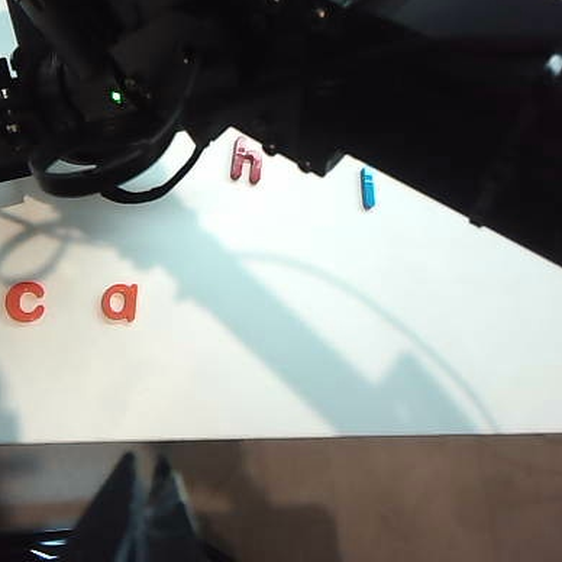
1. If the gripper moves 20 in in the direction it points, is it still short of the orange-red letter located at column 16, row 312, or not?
nope
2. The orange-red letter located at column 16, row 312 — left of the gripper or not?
yep
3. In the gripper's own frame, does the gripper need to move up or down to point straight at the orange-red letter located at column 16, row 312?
down
